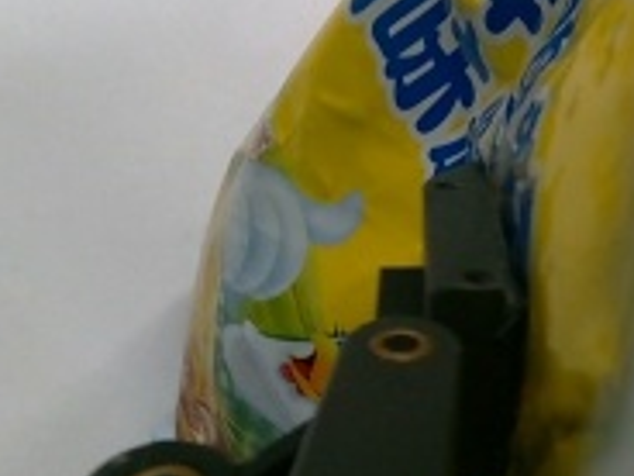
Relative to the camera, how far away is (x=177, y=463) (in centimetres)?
6.5

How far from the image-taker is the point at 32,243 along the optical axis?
212 millimetres

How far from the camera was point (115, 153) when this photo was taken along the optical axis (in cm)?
22.9

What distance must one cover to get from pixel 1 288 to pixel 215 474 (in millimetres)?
159

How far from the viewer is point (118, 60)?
24.6 cm

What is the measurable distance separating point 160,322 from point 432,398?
15.0 centimetres

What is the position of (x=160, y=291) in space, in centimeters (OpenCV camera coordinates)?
(-4.2, 1.4, 21.2)

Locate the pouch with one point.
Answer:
(435, 63)

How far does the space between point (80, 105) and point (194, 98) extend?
33 millimetres

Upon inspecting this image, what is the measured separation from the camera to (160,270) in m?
0.215

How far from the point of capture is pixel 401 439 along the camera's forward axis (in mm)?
63

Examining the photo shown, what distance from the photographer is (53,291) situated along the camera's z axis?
0.207 metres

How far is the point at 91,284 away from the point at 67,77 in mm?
70

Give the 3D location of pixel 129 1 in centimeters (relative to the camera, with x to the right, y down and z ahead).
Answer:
(-6.1, -7.9, 25.8)

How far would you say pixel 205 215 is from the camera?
225mm
